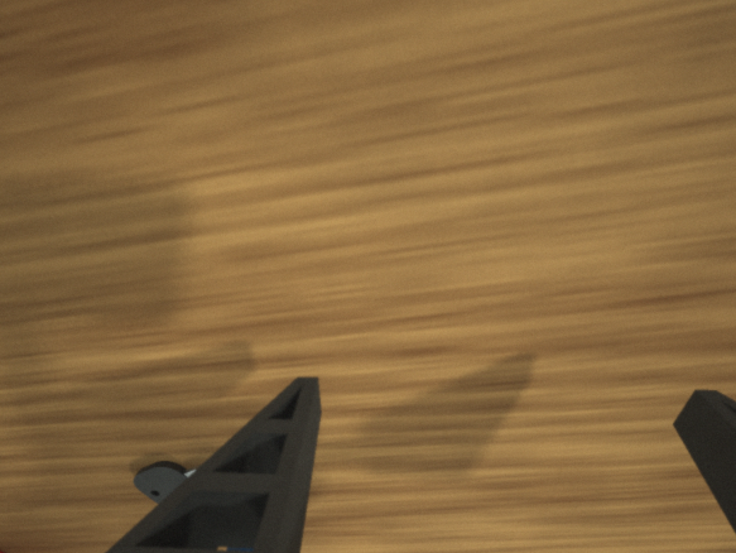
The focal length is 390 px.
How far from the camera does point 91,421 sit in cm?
16.1

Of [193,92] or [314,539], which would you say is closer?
[193,92]

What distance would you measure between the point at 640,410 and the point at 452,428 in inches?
2.59

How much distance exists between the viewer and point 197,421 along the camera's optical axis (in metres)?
0.156

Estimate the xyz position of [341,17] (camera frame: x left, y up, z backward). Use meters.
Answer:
(0.006, 0.058, -0.085)

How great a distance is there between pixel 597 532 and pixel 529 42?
19.8 cm

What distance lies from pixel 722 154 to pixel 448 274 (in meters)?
0.073

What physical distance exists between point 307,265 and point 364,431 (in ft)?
0.240

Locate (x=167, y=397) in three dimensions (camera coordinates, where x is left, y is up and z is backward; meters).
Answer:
(0.075, -0.045, -0.150)

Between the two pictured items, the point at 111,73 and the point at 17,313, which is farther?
the point at 17,313

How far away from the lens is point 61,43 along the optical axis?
0.093 metres

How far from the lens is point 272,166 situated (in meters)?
0.103

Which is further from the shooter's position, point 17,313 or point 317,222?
point 17,313

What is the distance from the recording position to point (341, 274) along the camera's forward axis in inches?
4.64

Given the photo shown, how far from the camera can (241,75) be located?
9.3cm

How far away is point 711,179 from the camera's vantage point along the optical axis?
0.095 m

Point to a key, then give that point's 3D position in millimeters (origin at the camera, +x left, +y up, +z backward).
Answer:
[160,479], at (88, -86, -172)

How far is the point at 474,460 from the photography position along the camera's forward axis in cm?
15.5
